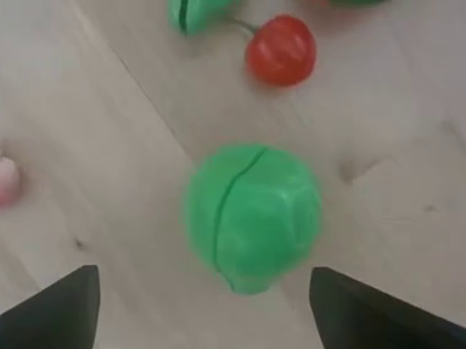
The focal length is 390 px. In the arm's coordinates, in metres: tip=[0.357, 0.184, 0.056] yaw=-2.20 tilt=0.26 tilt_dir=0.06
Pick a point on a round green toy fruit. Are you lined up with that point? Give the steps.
Round green toy fruit: pixel (252, 195)
Spot straight below the gripper: (220, 257)
Error right in the image ~ 0.010 m
Error up in the image ~ 0.022 m
Image right, in the arm's axes = (cos(yaw), sin(yaw)) = (cos(-2.20), sin(-2.20)) = (-0.589, -0.808)
Image up, in the arm's axes = (-sin(yaw), cos(yaw)) = (0.808, -0.589)
Move = error right * image right + error up * image up = 0.010 * (-0.589, -0.808) + 0.022 * (0.808, -0.589) = (0.012, -0.021) m
Target = tip + move = (0.357, 0.184) + (0.012, -0.021) = (0.369, 0.163) m
Length of the move = sqrt(0.012**2 + (-0.021)**2) = 0.024 m
Lined up (within 0.02 m)? 0.024 >= 0.02, so no
